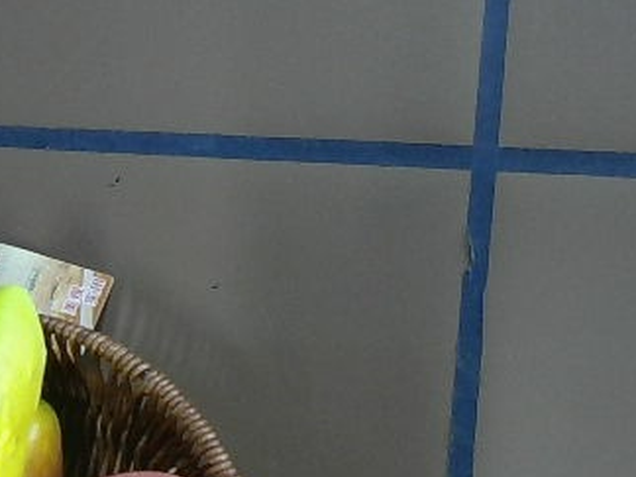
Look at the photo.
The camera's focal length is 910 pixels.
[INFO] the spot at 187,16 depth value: 405 mm
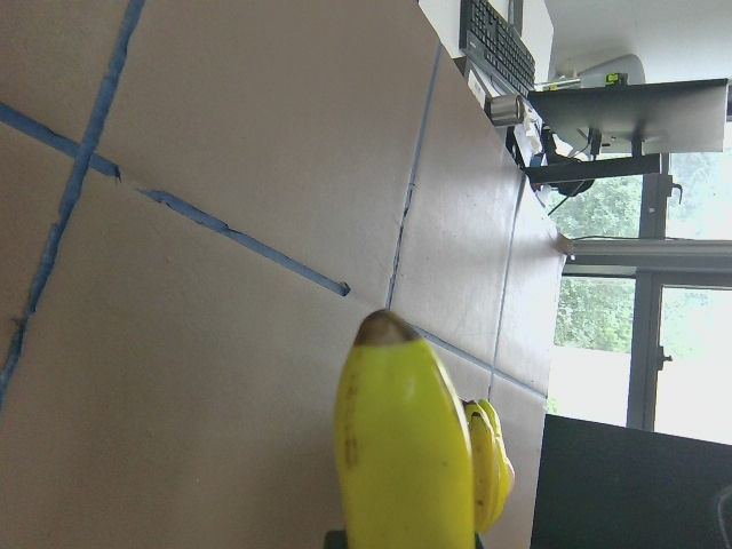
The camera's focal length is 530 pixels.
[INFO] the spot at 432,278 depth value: 757 mm
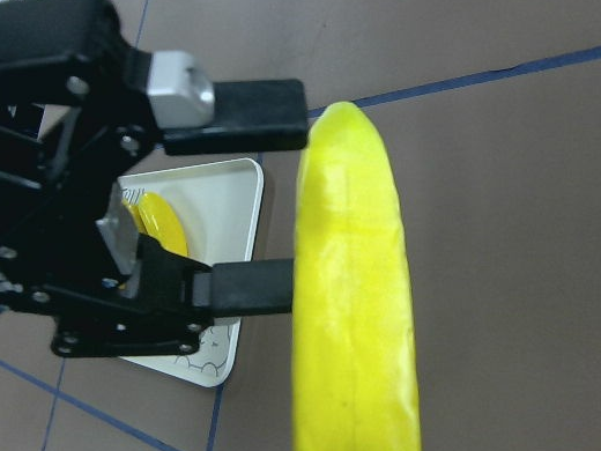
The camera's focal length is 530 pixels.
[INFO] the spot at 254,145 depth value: 158 mm
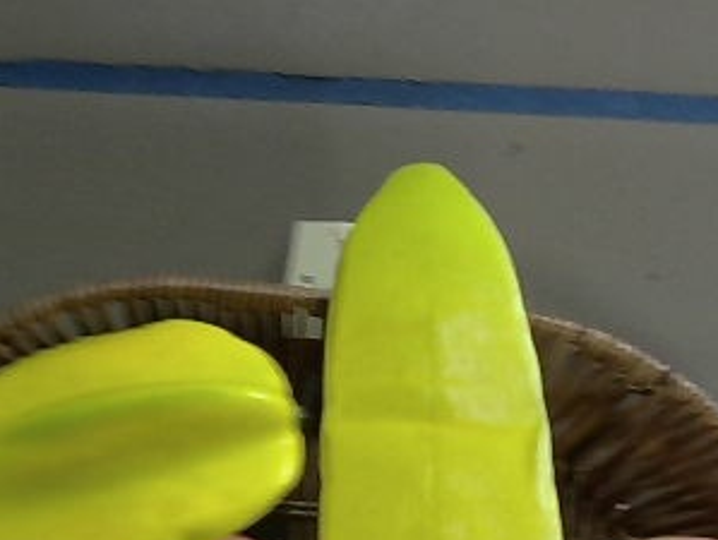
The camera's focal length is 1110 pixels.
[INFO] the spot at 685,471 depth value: 335 mm
